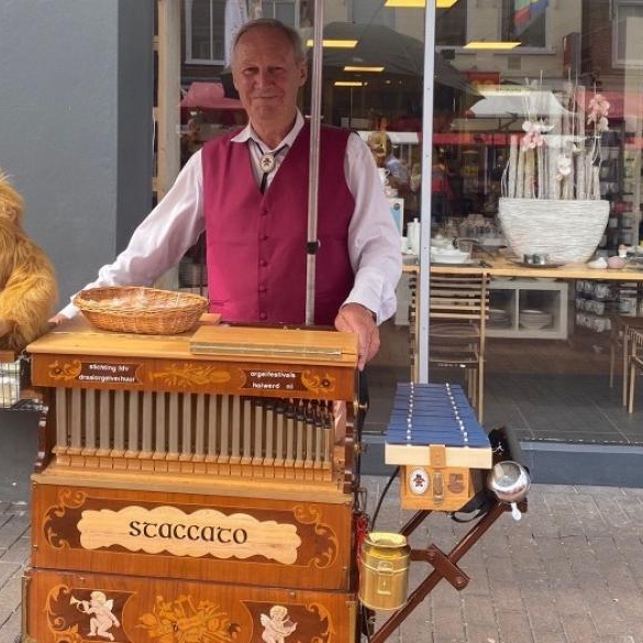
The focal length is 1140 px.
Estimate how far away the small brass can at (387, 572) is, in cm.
269.9
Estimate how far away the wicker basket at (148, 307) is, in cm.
290.8
